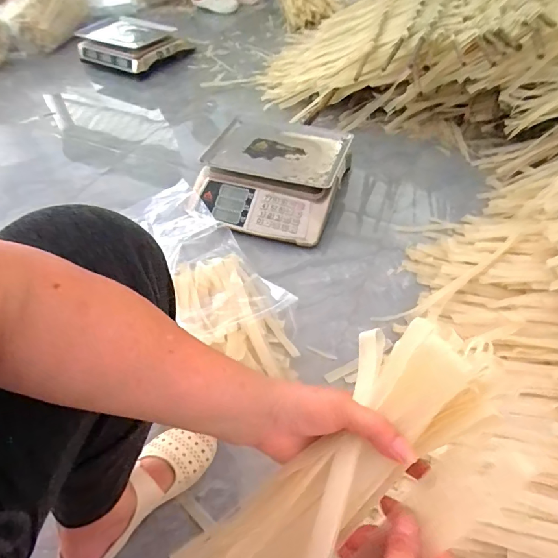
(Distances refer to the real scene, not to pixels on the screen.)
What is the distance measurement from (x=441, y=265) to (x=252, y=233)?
428 millimetres

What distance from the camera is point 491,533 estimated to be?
508 mm

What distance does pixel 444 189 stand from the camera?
1172 millimetres

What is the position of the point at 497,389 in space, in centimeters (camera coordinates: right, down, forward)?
(34.2, 17.3, 62.3)

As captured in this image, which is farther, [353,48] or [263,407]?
[353,48]

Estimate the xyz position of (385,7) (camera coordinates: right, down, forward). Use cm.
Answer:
(37.6, -96.1, 140.9)

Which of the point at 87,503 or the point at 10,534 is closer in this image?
the point at 10,534

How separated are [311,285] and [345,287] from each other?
0.241 feet

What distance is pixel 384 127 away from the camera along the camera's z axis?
1257 millimetres

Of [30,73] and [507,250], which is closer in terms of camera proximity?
[507,250]

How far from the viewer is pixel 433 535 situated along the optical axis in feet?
0.939

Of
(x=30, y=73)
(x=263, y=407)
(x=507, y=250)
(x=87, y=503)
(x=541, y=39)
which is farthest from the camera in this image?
(x=30, y=73)

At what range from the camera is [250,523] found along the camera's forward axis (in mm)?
308

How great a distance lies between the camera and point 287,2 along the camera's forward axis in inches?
68.11

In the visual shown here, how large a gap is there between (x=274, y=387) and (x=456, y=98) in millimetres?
1187

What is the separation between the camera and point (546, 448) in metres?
0.533

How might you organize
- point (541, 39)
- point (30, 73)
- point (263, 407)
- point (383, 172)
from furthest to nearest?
1. point (30, 73)
2. point (383, 172)
3. point (541, 39)
4. point (263, 407)

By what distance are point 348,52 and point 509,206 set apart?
68.9 cm

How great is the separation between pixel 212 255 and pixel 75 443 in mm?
522

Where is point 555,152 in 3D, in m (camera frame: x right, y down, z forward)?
(0.683, -0.312, 0.985)

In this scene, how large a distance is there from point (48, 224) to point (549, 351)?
71.8cm

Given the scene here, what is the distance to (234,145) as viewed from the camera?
1.032 m

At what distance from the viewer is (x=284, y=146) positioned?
40.94 inches
